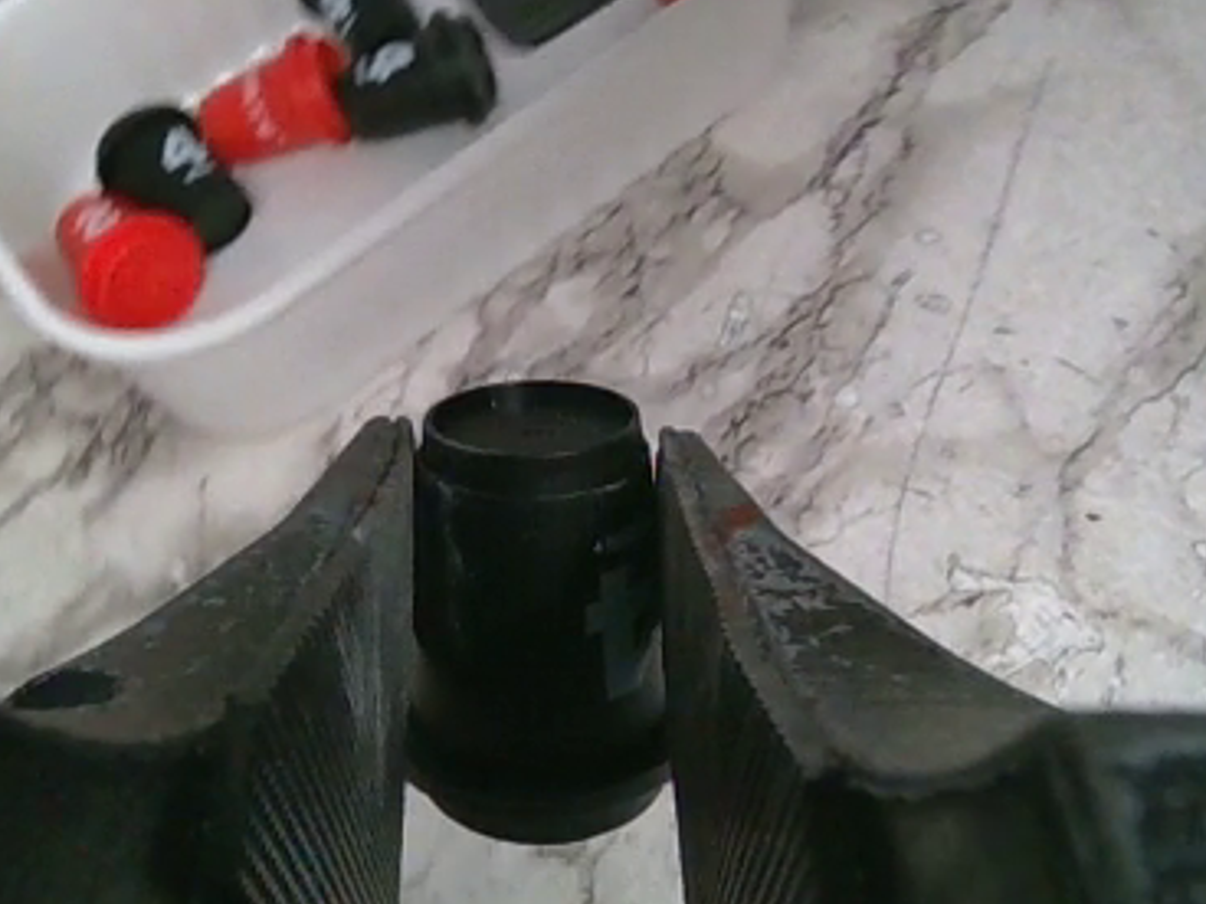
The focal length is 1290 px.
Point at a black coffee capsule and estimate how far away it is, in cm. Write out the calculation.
Position in the image: (535, 607)
Opposite edges: (537, 381), (537, 843)
Span in pixels = 843 - 381 = 462 px
Physical span ~ 5.0 cm
Distance = focal length * physical span / span in pixels = 1290 * 5.0 / 462 = 14.0 cm
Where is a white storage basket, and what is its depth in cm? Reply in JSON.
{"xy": [299, 296], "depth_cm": 29.5}
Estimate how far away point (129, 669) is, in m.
0.079
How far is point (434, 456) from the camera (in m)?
0.134
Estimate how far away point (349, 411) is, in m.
0.350
